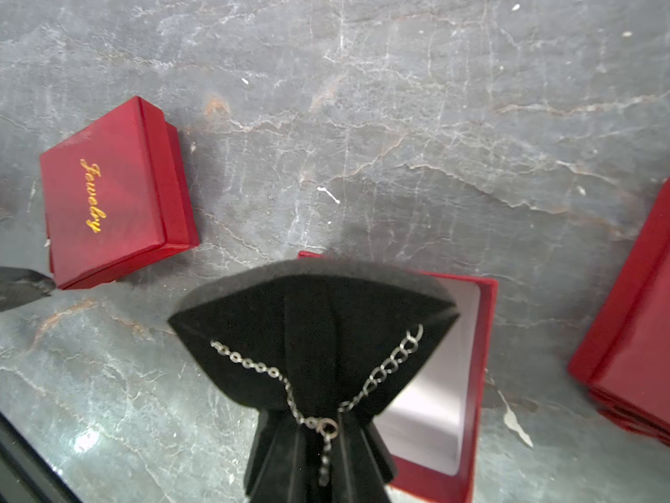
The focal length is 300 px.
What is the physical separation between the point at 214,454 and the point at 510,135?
22.8 cm

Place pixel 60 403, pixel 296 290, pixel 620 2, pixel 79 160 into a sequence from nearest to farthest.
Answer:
pixel 296 290 → pixel 620 2 → pixel 79 160 → pixel 60 403

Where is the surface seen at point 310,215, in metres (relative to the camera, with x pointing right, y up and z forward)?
(-0.015, 0.019, 0.171)

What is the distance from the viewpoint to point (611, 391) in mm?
114

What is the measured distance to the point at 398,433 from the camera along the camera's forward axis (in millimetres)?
153

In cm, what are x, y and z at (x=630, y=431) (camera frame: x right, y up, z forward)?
(11.7, -6.6, 12.8)

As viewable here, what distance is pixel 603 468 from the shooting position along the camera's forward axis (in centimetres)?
13.2

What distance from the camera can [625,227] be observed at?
13.4 cm

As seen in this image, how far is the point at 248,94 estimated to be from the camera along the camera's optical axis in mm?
186

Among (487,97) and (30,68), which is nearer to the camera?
(487,97)

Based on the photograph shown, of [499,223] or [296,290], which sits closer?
[296,290]

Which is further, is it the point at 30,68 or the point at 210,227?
the point at 30,68

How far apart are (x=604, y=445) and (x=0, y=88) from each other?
1.600 feet

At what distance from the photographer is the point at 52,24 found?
0.794ft

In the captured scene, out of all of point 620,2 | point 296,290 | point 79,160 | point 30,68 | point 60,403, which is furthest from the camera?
point 30,68

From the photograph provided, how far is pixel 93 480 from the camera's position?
0.202 m

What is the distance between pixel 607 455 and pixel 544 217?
94 millimetres

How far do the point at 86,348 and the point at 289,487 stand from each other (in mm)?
227

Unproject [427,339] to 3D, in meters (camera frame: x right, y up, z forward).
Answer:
(0.023, -0.021, 0.079)

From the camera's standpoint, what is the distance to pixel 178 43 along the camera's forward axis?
20.4cm

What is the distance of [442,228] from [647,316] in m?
0.076

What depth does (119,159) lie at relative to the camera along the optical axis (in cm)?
16.5

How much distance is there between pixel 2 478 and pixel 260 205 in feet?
0.946
